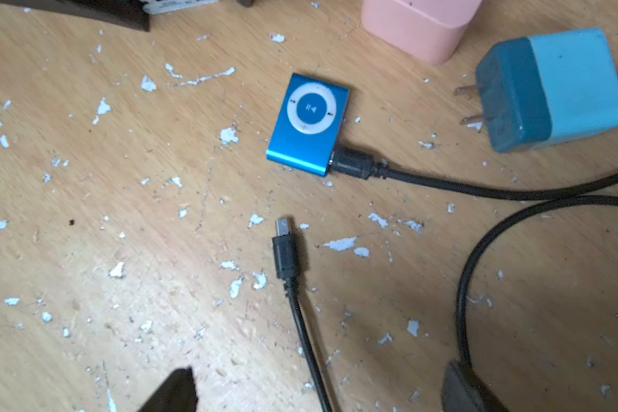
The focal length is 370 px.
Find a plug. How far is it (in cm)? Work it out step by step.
Position in the image: (548, 86)
Edges: (529, 37), (550, 144)
Apparent size = sqrt((550 - 529)**2 + (144 - 37)**2) = 109 px
Real size ~ 4.1 cm
Depth = focal length * real size / apparent size = 370 * 4.1 / 109 = 13.9 cm
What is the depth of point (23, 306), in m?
0.17
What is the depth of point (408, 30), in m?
0.16
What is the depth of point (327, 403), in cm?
15.5
